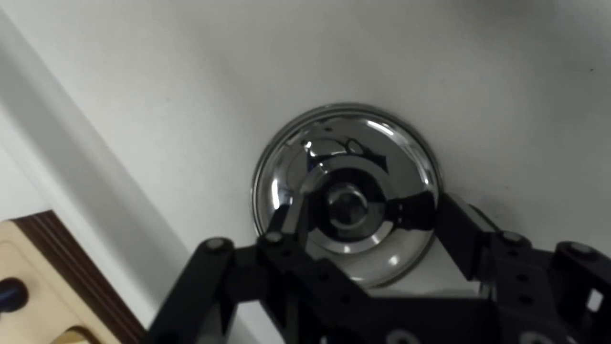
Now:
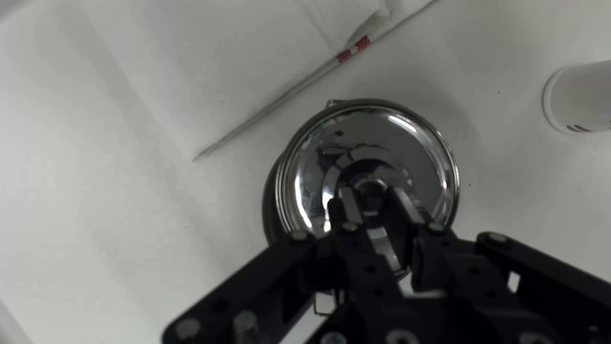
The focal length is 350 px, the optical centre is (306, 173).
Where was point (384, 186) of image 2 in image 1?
moved
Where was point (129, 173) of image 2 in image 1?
out of view
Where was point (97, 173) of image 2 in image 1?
out of view
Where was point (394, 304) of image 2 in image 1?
on the gripper
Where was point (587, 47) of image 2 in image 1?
out of view
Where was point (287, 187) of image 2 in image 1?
moved
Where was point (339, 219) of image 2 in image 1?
on the gripper
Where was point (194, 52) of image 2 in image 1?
out of view
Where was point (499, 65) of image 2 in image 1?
out of view
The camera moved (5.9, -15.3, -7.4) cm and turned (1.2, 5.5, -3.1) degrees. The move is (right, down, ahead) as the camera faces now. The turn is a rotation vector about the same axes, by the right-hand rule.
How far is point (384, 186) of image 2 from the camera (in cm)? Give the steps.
In image 1: it moved, so can't triangulate
Estimated depth ≈ 17.3 cm
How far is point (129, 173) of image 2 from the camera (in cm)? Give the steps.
In image 1: out of view, so can't triangulate
Estimated depth ≈ 23.2 cm
